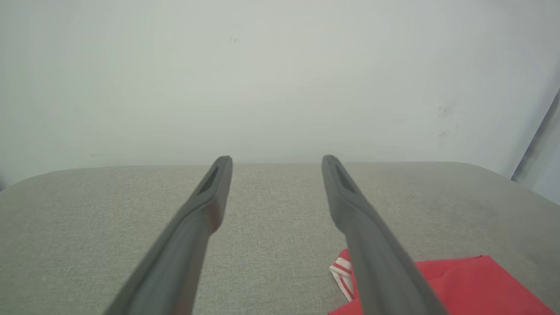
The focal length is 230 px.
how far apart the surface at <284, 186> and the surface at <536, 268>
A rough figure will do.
~0.38 metres
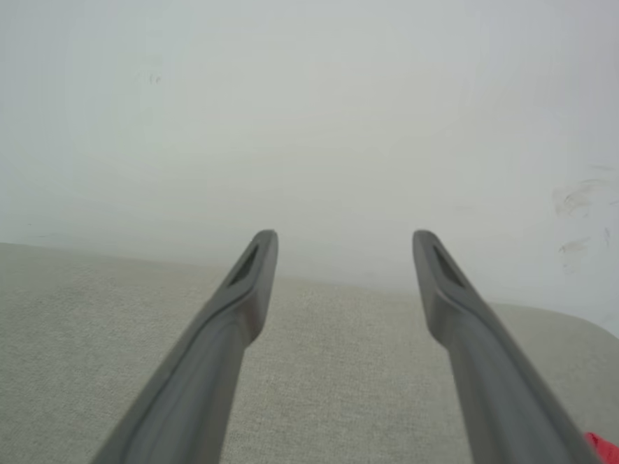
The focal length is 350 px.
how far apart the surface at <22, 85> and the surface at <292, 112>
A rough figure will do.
~0.53 metres
